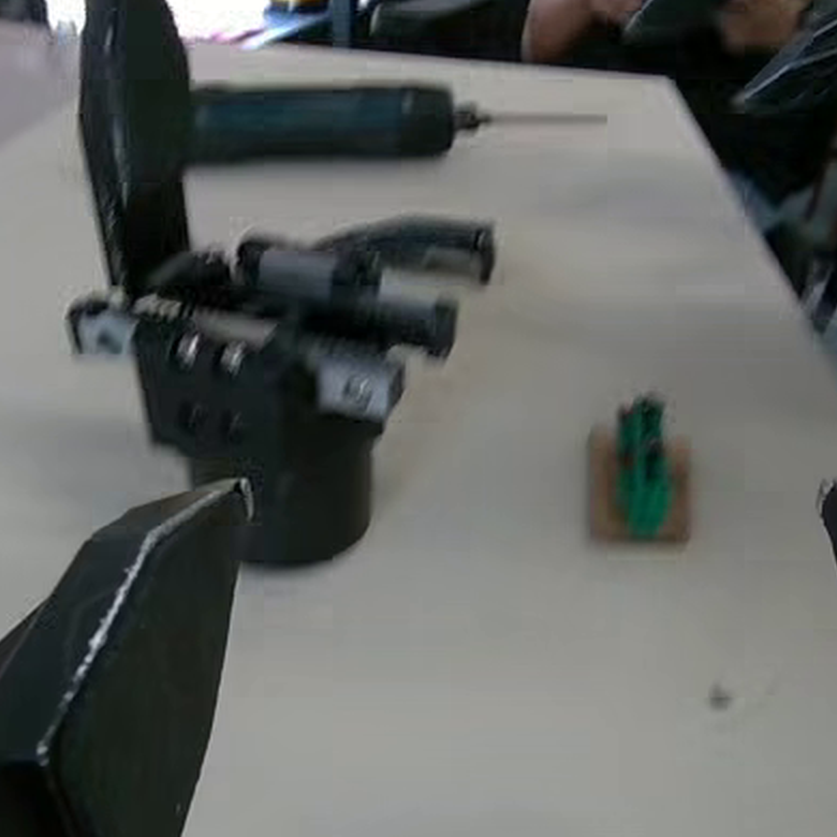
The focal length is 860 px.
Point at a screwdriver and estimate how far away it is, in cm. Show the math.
Location: (387, 123)
Endpoints: (396, 84), (397, 157)
Span in pixels = sqrt((397 - 396)^2 + (157 - 84)^2) = 73 px
Real span ≈ 3.6 cm
Depth = focal length * real span / span in pixels = 860 * 3.6 / 73 = 42.4 cm
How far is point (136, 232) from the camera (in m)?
0.187
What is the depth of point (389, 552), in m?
0.219
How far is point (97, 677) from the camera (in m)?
0.063
